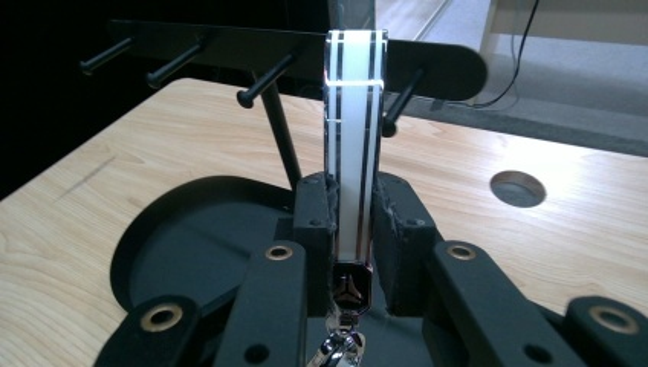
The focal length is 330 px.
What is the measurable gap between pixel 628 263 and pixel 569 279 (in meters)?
0.050

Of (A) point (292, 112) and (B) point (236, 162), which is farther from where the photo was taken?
(A) point (292, 112)

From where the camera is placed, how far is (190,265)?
0.999 ft

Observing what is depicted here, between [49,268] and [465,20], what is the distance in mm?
2424

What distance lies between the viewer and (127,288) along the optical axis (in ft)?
0.961

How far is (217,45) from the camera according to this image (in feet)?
0.622

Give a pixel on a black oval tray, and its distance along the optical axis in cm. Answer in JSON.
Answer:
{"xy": [191, 222], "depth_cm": 33.9}

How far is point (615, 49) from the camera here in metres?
1.646

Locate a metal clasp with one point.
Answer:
(341,347)

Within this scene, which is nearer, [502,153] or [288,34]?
[288,34]

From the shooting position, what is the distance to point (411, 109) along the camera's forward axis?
1.515 m

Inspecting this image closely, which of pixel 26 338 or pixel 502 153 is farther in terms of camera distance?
pixel 502 153

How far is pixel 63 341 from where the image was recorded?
27.1cm

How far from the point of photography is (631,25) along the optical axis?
1052 millimetres

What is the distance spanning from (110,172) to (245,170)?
0.598 feet

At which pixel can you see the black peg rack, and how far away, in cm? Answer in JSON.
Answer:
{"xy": [228, 46], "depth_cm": 18.6}

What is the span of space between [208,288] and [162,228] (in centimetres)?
9.0

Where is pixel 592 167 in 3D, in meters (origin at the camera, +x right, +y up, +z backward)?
(0.271, 0.016, -0.332)

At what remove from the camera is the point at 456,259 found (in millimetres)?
70

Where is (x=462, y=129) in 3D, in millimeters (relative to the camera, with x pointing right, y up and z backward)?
(166, 64, -396)
